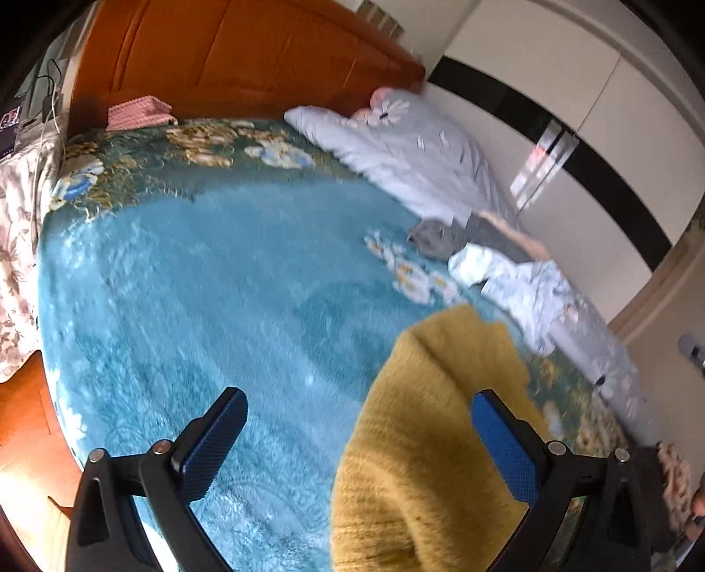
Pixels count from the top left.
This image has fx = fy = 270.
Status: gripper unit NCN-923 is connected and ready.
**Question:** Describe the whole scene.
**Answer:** A bed with a brown headboard is covered by a blue floral blanket, with a bunched-up lavender-grey cover and several pieces of cloth along its right side. A mustard-yellow knit item lies in the foreground between two dark gripper fingers. A white cabinet with a black stripe stands behind the bed.

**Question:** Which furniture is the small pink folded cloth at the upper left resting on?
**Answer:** The bed

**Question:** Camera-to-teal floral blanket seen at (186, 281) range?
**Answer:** about 24.7 cm

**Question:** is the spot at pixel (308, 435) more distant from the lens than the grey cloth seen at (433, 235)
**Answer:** no

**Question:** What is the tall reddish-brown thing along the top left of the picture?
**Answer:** A bed headboard

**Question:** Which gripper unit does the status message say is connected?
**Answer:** NCN-923

